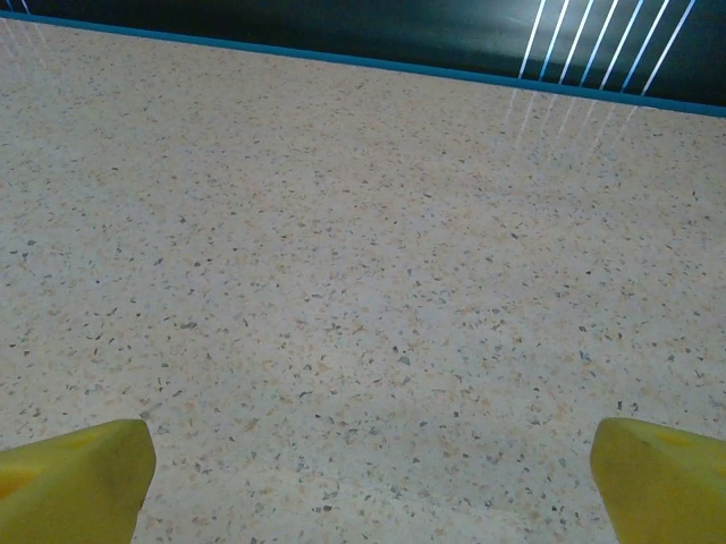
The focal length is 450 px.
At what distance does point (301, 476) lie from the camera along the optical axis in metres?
0.166

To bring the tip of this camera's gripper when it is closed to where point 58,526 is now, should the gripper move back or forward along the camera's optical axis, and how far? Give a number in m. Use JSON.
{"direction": "back", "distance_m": 0.025}

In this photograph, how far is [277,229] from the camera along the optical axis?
0.250 m

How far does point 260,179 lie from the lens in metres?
0.278

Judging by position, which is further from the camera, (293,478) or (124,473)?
(293,478)

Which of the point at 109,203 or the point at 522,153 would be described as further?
the point at 522,153

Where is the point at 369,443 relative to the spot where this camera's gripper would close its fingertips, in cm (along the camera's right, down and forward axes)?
(0.0, 3.1, 8.2)

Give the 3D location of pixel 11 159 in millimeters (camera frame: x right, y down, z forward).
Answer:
(-226, -75, 281)

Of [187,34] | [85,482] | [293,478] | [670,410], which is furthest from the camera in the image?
[187,34]

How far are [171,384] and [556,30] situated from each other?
402 millimetres

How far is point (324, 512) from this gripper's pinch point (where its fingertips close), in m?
0.084

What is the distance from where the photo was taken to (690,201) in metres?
0.285

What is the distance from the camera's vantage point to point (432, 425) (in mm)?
181

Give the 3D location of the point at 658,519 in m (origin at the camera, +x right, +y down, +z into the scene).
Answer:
(0.050, 0.041, 0.074)

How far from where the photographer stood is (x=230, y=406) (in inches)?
7.19

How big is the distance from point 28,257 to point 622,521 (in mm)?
273

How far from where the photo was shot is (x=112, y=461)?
0.081m

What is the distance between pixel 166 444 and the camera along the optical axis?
0.171 meters

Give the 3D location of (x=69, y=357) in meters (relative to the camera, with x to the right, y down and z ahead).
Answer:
(-0.130, 0.036, 0.193)

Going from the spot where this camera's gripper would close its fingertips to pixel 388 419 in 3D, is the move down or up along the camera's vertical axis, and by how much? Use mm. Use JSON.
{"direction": "down", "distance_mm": 24}

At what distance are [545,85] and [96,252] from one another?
382 mm

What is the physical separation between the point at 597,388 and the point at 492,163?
0.544 ft

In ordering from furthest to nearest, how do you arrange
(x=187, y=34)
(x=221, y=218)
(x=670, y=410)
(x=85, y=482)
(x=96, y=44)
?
(x=187, y=34) > (x=96, y=44) > (x=221, y=218) > (x=670, y=410) > (x=85, y=482)

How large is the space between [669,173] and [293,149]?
260 mm

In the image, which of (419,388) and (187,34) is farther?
(187,34)

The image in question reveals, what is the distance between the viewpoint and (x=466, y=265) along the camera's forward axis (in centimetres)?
23.9

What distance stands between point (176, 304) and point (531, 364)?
0.169 meters
